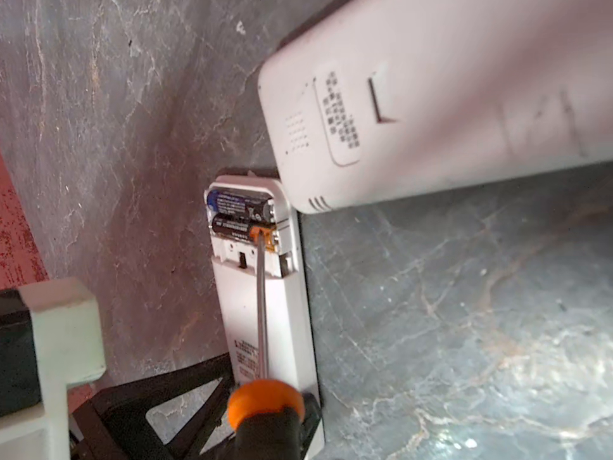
Q: Is pixel (608, 360) nearer the camera than pixel (210, 18), or is it the reverse?
A: pixel (608, 360)
Q: So how far is pixel (608, 360) from pixel (479, 70)? A rough figure will do.
A: 8 centimeters
Q: Which one is less deep in the scene, pixel (238, 289) or pixel (0, 392)?
A: pixel (0, 392)
Q: Which would the camera see as farther away: pixel (479, 70) or pixel (302, 268)?
A: pixel (302, 268)
Q: At what distance from the camera does pixel (451, 85) appear? A rough figure will do.
A: 11 centimeters
